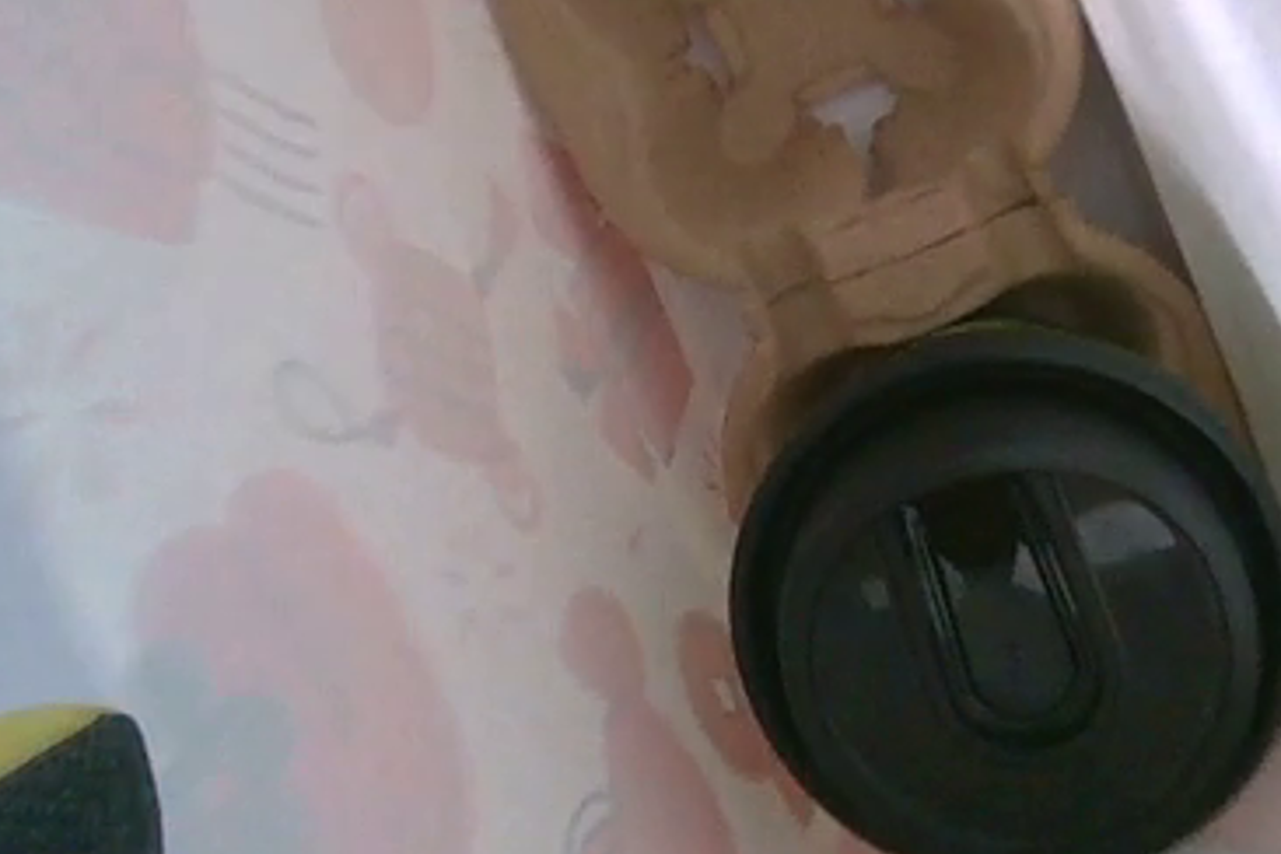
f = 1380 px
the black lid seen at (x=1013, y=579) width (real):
8.3 centimeters.
